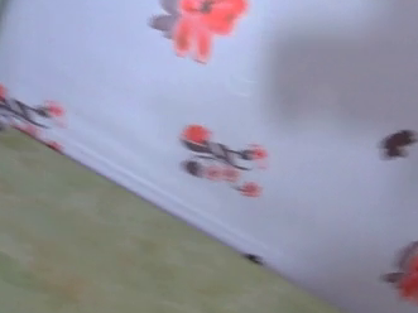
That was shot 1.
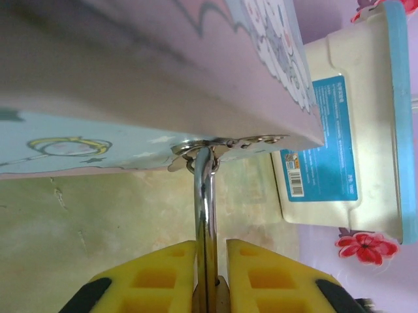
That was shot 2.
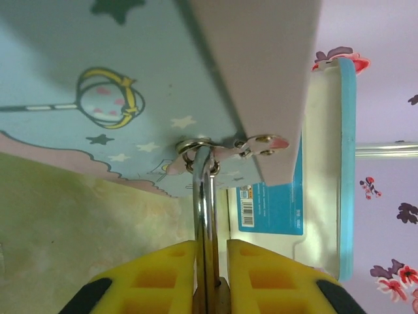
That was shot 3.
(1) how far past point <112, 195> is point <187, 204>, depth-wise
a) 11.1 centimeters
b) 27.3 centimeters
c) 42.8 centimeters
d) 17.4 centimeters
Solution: a
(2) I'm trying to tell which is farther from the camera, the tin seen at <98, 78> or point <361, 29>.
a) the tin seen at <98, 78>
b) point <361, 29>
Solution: b
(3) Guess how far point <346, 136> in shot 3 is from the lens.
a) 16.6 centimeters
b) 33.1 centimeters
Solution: b
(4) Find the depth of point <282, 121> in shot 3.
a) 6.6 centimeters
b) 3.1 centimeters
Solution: a
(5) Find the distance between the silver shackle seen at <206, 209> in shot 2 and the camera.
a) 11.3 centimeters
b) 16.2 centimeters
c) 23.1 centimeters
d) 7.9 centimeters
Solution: d
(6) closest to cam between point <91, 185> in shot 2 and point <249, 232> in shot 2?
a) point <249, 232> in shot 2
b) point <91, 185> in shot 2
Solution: b
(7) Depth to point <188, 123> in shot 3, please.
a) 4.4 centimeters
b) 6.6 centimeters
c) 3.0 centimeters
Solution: b
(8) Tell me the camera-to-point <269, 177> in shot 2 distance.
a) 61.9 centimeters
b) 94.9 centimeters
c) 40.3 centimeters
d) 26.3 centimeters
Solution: c
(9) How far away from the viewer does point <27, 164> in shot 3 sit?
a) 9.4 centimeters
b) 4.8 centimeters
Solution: a
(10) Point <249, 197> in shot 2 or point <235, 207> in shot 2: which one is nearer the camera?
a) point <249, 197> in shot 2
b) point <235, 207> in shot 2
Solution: b
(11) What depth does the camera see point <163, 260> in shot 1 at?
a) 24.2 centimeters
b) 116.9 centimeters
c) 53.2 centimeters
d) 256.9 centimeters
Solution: c
